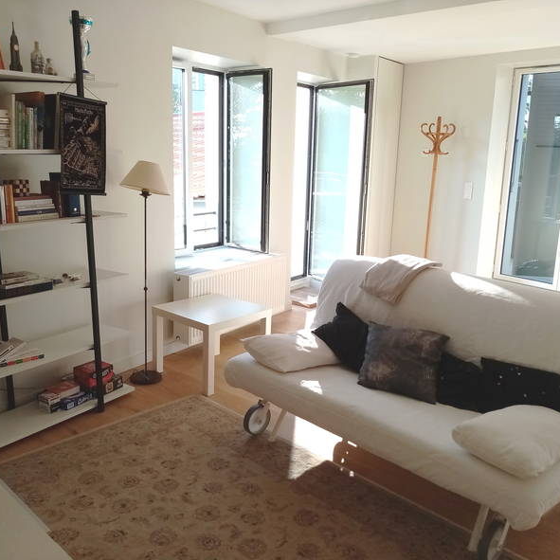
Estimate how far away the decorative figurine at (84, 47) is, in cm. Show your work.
Edge pixels: (84, 16), (84, 75)
Real size ≈ 29.8 cm
Size in the image = 75 − 16 = 59 px
Focal length ≈ 560 px
Distance from the camera = focal length × real size ÷ size in the image = 560 × 29.8 ÷ 59 = 282.8 cm
